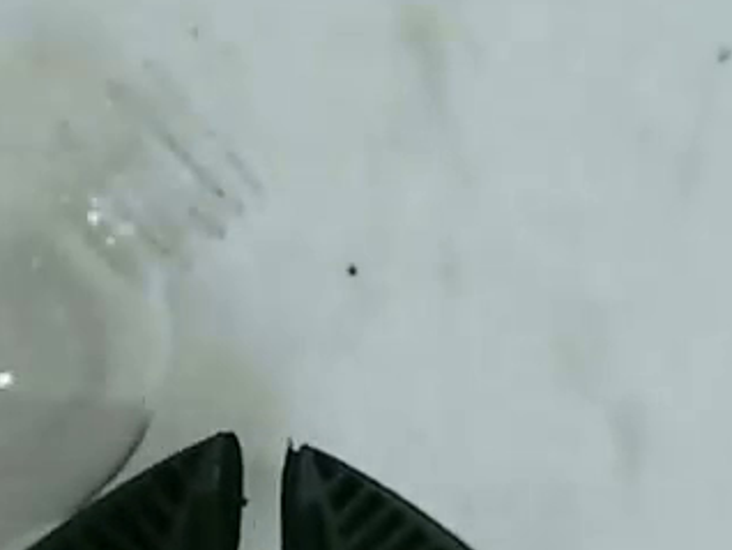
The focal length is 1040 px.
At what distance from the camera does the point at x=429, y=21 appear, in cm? ~12.8 cm
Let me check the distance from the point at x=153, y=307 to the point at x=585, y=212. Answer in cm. ~5.7 cm
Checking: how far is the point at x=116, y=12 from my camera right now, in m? ~0.123 m
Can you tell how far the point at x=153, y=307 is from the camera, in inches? ~5.2 in
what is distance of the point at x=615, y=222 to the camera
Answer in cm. ~13.7 cm
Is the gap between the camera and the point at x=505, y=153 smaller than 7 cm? No
